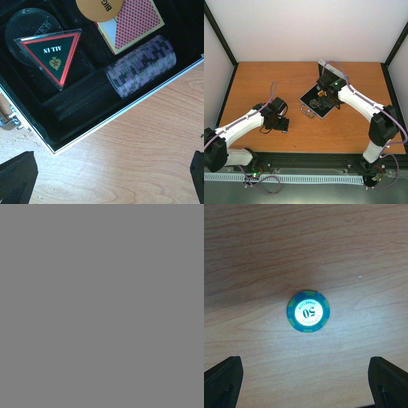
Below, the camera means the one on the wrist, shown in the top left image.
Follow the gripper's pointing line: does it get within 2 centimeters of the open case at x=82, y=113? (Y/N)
N
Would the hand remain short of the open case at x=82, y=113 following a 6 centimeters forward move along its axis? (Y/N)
Y
